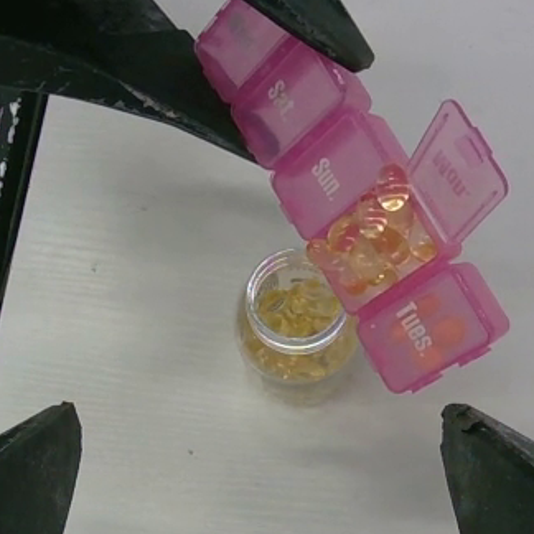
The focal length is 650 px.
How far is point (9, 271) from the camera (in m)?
0.33
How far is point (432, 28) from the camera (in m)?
0.35
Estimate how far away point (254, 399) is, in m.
0.30
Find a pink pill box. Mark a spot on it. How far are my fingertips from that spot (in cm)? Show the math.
Where the fingertips would meet: pixel (259, 417), depth ≈ 14.9 cm
Pink pill box: pixel (383, 218), depth ≈ 19.3 cm
Forward = object depth - fingertip depth = 19.3 - 14.9 = 4.4 cm
Right of the fingertips ≈ 3.7 cm
Down from the fingertips ≈ -5.5 cm
Straight-line distance = √(forward² + right² + down²) = √(4.4² + 3.7² + (-5.5)²) = 8.0 cm
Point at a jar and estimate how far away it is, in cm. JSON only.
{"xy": [297, 341], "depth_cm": 21.8}
